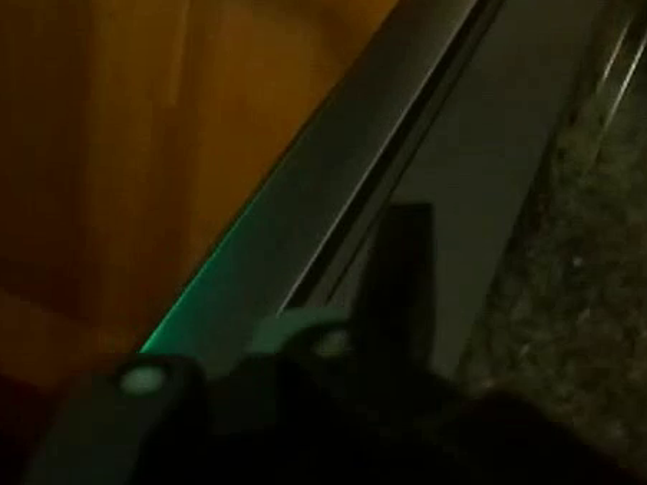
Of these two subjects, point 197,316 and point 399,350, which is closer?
point 399,350

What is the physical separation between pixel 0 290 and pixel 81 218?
335 mm

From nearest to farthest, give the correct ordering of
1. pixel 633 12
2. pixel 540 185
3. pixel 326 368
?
pixel 326 368 → pixel 633 12 → pixel 540 185

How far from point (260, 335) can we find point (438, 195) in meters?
0.180

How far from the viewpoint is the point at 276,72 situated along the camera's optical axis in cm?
163.3

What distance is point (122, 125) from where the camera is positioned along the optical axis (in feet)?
5.960

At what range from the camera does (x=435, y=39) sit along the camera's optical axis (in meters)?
0.812

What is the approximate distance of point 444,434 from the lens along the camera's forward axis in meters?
0.095

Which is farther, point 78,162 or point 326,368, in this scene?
point 78,162

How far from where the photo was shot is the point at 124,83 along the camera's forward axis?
1.757m

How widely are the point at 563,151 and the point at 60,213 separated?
172.6 centimetres

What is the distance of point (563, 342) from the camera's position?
442 mm

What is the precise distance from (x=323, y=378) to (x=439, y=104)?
0.667 m

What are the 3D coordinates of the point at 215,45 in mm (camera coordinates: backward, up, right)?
(-1640, 303, -161)

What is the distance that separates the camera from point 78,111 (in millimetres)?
1830

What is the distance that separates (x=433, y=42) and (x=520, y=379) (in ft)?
1.324

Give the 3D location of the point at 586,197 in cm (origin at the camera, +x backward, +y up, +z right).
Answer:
(-38.9, 1.7, 9.9)

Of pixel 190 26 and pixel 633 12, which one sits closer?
pixel 633 12

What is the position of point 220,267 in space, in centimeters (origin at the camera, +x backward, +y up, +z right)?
(-63.1, -1.3, -5.7)

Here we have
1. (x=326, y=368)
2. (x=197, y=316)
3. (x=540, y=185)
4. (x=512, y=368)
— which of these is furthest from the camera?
(x=197, y=316)

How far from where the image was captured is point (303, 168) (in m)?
0.693

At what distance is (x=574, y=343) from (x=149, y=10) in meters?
1.313

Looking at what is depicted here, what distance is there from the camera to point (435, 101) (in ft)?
2.517
